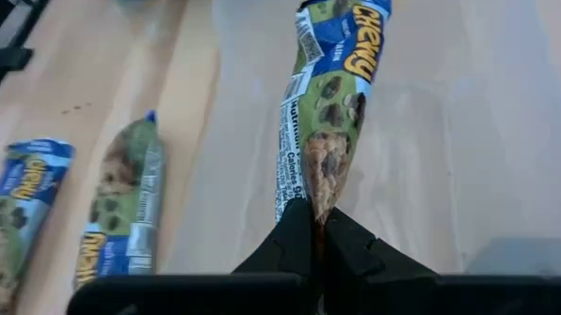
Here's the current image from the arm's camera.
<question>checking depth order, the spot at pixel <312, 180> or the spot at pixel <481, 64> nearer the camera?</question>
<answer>spot at pixel <312, 180></answer>
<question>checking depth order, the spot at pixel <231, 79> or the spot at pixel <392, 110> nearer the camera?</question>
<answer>spot at pixel <392, 110></answer>
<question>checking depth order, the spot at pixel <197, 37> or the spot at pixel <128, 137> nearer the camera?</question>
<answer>spot at pixel <128, 137></answer>
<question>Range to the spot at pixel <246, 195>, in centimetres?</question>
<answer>19.1</answer>
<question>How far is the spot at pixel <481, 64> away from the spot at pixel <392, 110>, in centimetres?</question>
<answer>6.8</answer>
